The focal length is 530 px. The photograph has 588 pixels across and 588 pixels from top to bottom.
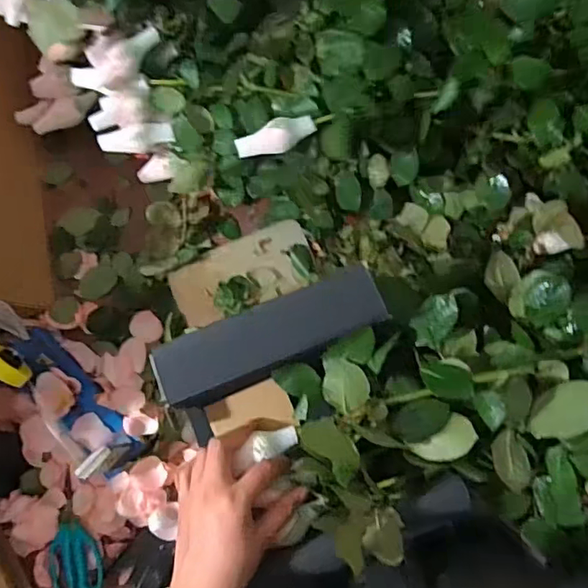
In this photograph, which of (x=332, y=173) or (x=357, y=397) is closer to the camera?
(x=357, y=397)

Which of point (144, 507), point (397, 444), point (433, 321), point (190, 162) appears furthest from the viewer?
point (190, 162)

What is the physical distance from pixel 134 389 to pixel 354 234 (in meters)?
0.334

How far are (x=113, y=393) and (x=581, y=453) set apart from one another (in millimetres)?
493

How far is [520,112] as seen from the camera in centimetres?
63.8

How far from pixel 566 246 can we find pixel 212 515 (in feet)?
1.591

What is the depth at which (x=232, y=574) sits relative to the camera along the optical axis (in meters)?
0.406

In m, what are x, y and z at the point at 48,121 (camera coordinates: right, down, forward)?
(-0.312, -0.217, 0.681)

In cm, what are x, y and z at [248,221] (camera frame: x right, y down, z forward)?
(-6.1, -9.5, 71.1)

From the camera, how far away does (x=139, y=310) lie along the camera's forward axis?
66.0 cm

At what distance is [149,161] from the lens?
2.188ft

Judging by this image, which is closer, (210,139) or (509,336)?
(509,336)

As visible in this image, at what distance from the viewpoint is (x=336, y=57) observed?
2.008 ft

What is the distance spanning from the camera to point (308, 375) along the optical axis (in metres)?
0.497

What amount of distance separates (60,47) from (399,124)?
410mm

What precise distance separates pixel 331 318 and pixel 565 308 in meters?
0.223

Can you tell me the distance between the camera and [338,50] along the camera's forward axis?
60.9cm

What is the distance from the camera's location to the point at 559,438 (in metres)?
0.460

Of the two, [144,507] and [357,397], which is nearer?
[357,397]

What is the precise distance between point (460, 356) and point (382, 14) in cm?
36.6

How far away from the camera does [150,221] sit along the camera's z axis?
2.201ft

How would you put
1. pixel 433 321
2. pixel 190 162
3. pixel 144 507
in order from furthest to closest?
pixel 190 162 → pixel 144 507 → pixel 433 321

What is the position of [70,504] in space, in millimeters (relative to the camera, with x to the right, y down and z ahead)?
(-273, 258, 618)
